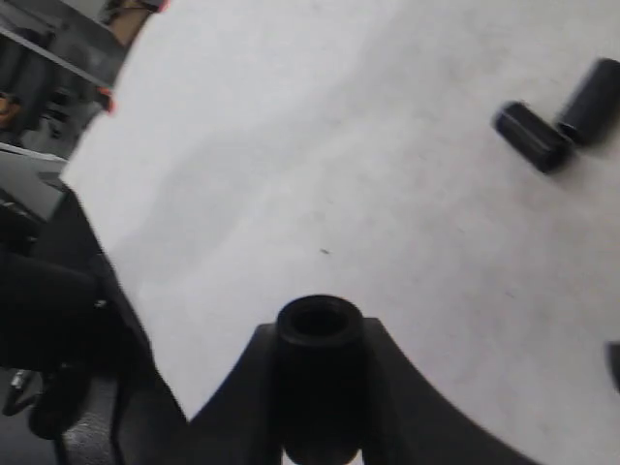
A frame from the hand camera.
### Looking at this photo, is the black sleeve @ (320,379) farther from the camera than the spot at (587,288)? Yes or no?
No

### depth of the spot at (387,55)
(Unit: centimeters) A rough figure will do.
34 centimeters

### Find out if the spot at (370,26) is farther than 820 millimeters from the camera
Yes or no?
No

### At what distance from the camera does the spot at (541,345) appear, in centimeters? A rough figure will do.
20 centimeters

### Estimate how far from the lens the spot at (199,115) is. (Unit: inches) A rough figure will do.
20 inches

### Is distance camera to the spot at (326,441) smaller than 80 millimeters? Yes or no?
No

